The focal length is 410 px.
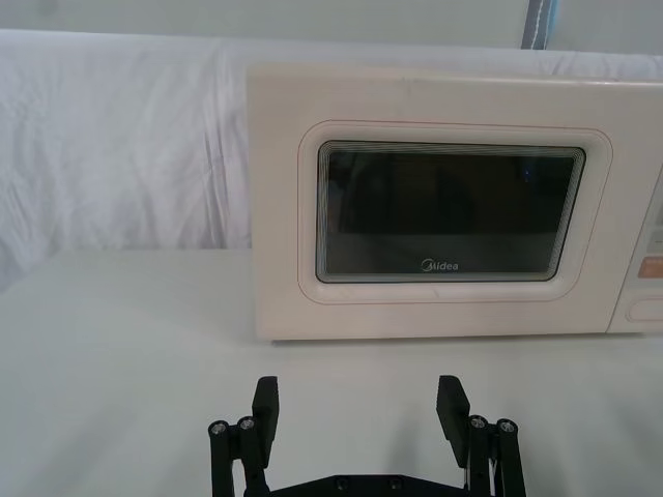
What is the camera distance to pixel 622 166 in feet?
1.128

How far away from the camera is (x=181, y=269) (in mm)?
556

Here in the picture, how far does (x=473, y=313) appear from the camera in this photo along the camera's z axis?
1.280 feet

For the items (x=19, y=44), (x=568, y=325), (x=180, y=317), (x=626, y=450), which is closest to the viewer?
(x=626, y=450)

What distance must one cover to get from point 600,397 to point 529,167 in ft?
0.673

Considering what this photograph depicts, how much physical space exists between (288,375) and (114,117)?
1.635 feet

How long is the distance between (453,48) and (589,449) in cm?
56.8

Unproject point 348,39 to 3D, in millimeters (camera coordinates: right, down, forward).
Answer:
(29, -433, 842)

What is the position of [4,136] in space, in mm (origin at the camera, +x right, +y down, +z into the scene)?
(-498, -172, 615)

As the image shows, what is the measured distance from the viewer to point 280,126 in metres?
0.308

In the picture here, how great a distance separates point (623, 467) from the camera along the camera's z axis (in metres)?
0.286

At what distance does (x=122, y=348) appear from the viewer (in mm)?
397

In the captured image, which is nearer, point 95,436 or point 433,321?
point 95,436

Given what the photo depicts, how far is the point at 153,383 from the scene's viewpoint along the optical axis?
35.3 centimetres

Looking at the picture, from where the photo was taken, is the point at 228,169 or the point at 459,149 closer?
the point at 459,149

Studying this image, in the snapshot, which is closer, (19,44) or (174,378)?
(174,378)

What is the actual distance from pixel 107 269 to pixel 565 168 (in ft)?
1.804

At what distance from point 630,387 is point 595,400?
0.141ft

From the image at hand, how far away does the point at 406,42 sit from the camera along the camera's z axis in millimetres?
849

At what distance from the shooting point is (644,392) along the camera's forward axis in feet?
1.156

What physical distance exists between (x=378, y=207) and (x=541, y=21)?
76.7 centimetres

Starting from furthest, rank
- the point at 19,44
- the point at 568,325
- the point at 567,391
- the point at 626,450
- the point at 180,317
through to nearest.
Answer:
the point at 19,44, the point at 180,317, the point at 568,325, the point at 567,391, the point at 626,450

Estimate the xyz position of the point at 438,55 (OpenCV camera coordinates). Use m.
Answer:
(0.160, -0.298, 0.626)
